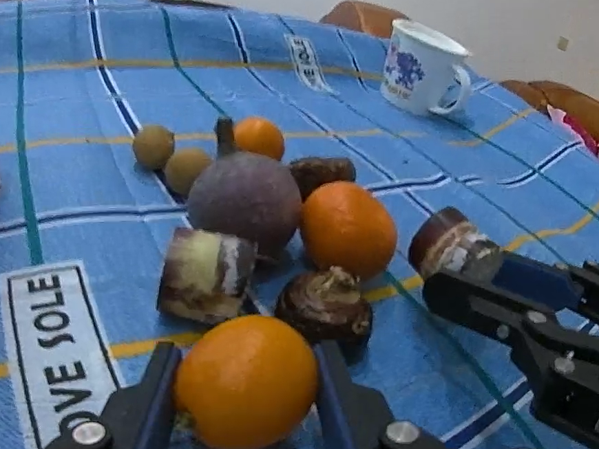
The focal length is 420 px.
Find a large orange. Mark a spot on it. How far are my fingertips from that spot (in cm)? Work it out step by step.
Where the fingertips would meet: pixel (244, 357), depth ≈ 13.1 cm
Large orange: pixel (248, 380), depth ≈ 9.5 cm
Forward = object depth - fingertip depth = 9.5 - 13.1 = -3.6 cm
Right of the fingertips ≈ 0.1 cm
Down from the fingertips ≈ -0.4 cm
Distance = √(forward² + right² + down²) = √((-3.6)² + 0.1² + (-0.4)²) = 3.6 cm
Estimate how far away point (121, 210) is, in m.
0.199
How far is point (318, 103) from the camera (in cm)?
38.6
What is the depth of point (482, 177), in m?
0.332
